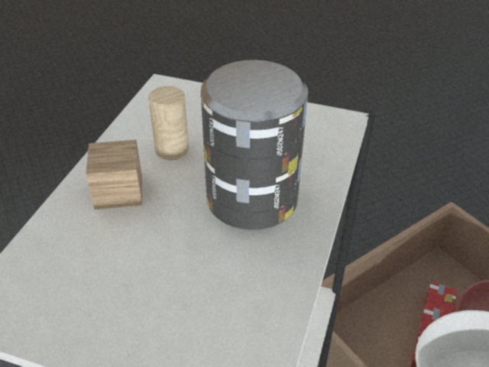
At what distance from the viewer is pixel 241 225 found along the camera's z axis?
42.9 centimetres

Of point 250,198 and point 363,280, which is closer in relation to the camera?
point 250,198

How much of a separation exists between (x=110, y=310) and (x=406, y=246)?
806mm

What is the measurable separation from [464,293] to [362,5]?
4.538ft

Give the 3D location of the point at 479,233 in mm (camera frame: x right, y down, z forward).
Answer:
(446, 95, 1071)

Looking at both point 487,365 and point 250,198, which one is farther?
point 487,365

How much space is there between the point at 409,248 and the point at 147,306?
0.808 metres

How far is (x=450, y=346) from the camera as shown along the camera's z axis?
890 millimetres

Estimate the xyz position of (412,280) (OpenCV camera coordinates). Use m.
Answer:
(0.333, 0.192, 1.113)

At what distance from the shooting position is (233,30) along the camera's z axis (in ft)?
6.211

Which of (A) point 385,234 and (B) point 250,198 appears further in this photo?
(A) point 385,234

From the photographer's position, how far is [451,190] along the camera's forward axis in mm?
1313

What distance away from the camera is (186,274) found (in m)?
0.403

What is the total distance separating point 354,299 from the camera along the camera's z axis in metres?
1.069

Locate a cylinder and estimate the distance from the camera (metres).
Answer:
(169, 122), 0.470 metres

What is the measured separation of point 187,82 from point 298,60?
121.6 centimetres

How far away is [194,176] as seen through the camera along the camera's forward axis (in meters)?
0.482

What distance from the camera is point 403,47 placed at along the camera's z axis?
1.813 meters

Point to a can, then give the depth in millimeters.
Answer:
(253,142), 374 millimeters
